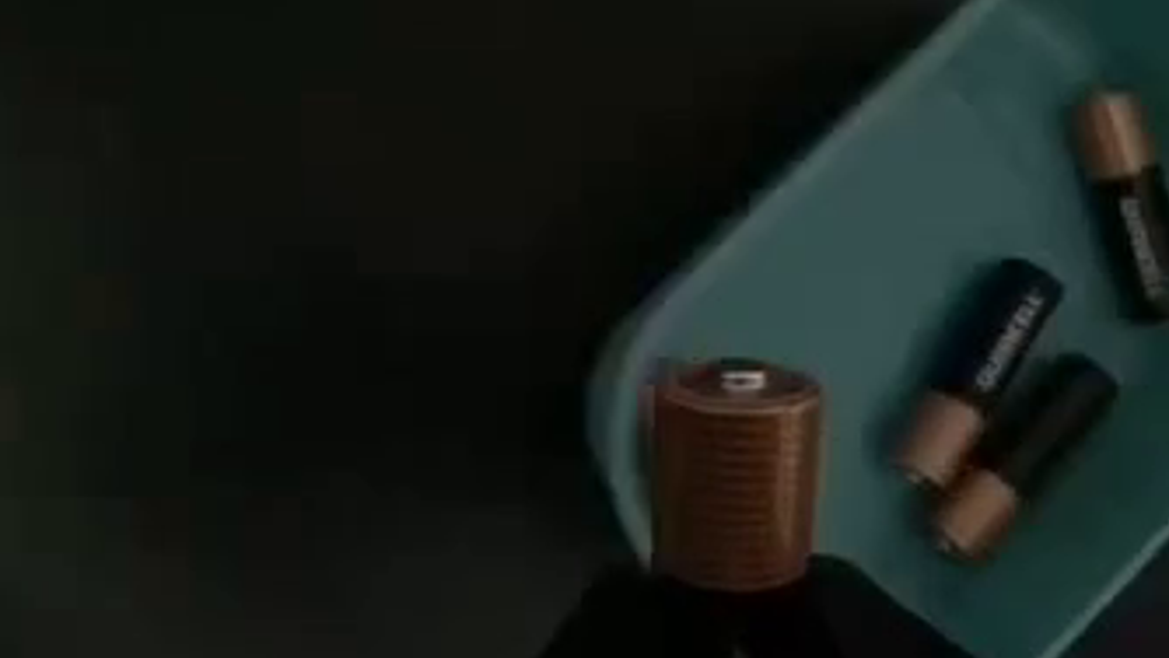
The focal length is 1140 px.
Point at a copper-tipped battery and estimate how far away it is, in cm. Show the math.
Position in the image: (733, 404)
Endpoints: (736, 362), (736, 589)
Size in the image = 589 - 362 = 227 px
Physical size ~ 1.9 cm
Distance = focal length * physical size / size in the image = 1140 * 1.9 / 227 = 9.5 cm
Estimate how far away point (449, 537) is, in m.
0.221
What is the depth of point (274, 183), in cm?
20.8
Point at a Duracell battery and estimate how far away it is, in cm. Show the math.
Position in the image: (1020, 295)
Endpoints: (910, 480), (1033, 268)
Size in the image = sqrt((1033 - 910)**2 + (480 - 268)**2) = 245 px
Physical size ~ 5.1 cm
Distance = focal length * physical size / size in the image = 1140 * 5.1 / 245 = 23.7 cm
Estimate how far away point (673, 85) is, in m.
0.224
